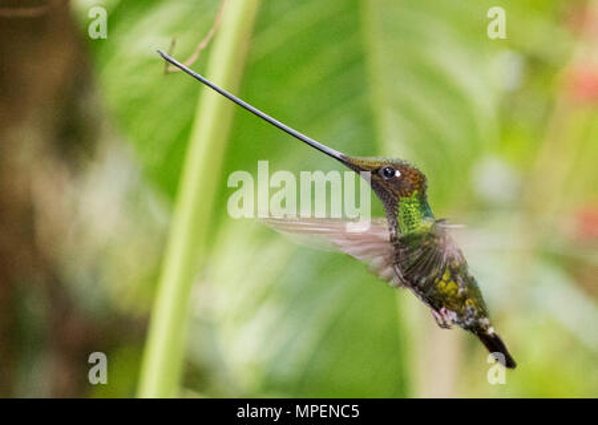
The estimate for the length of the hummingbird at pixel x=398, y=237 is 19.2 centimetres.
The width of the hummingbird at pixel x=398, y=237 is 4.0 centimetres.
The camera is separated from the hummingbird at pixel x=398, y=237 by 49.8 centimetres.
